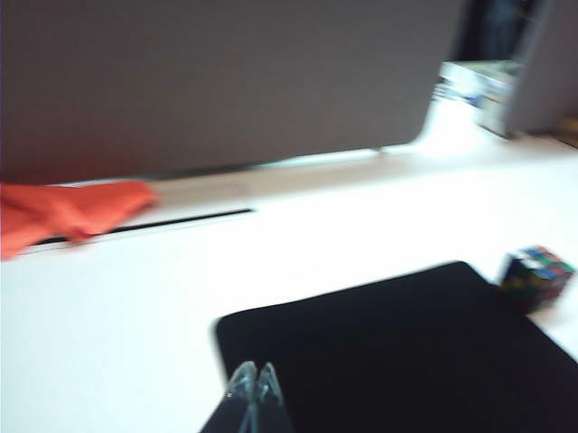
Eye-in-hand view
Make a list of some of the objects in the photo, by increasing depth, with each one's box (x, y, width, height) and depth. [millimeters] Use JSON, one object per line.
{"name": "black mouse pad", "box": [216, 263, 362, 170], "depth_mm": 446}
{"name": "rubik's cube", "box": [499, 246, 76, 67], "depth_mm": 485}
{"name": "orange cloth", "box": [0, 181, 155, 77], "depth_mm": 577}
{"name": "gray desk divider panel", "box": [2, 0, 459, 183], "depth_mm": 580}

